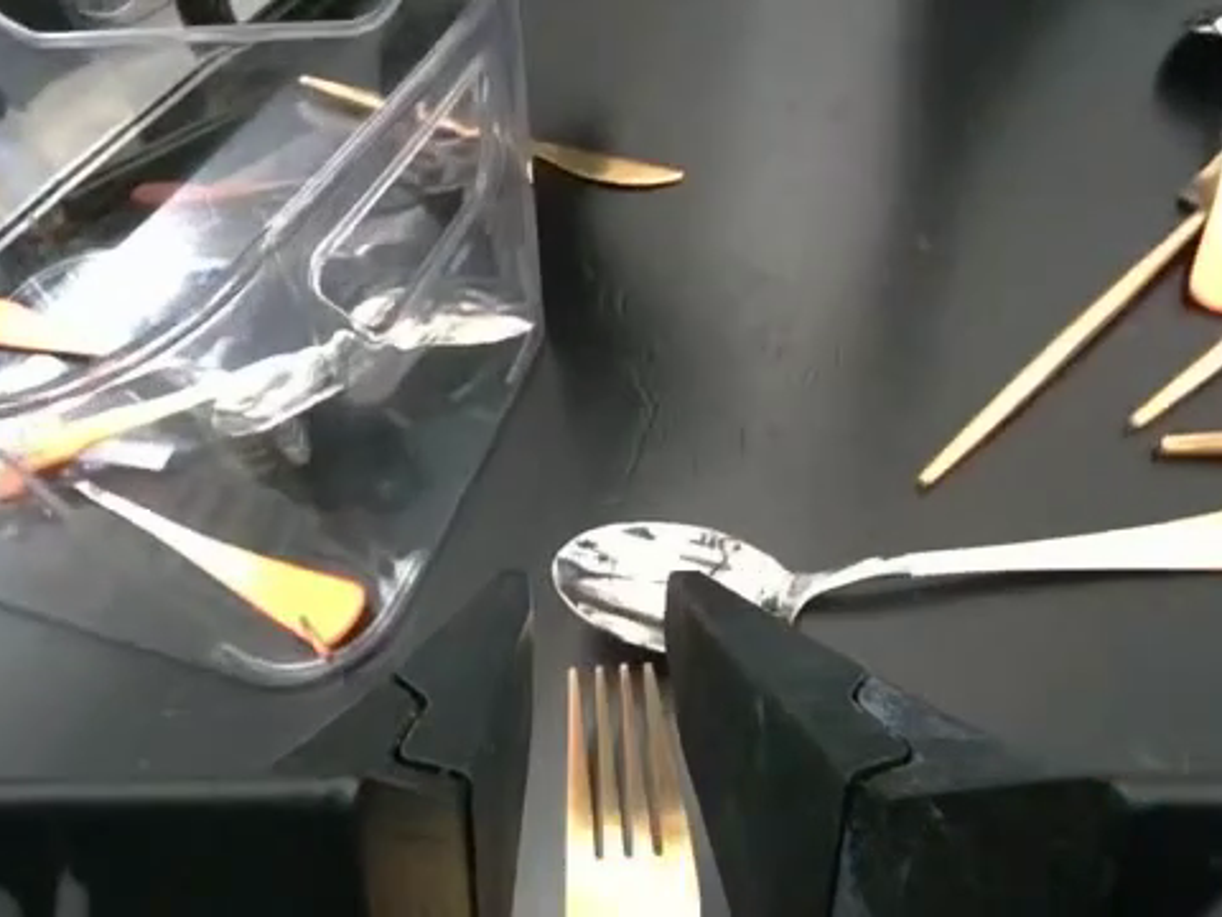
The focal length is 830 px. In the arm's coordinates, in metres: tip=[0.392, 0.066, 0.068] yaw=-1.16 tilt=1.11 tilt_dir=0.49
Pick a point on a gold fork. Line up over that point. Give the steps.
Gold fork: at (612, 760)
Spot straight below the gripper: (638, 799)
Offset right in the image ≈ -0.004 m
Offset up in the image ≈ 0.008 m
Image right, in the arm's axes = (cos(yaw), sin(yaw)) = (cos(-1.16), sin(-1.16)) = (0.399, -0.917)
Image up, in the arm's axes = (-sin(yaw), cos(yaw)) = (0.917, 0.399)
Move = offset right * image right + offset up * image up = -0.004 * (0.399, -0.917) + 0.008 * (0.917, 0.399) = (0.006, 0.007) m
Goal = tip + move = (0.392, 0.066) + (0.006, 0.007) = (0.398, 0.073) m
Distance to move = sqrt(0.006^2 + 0.007^2) = 0.009 m
Already lined up (within 0.02 m)? 0.009 < 0.02, so yes
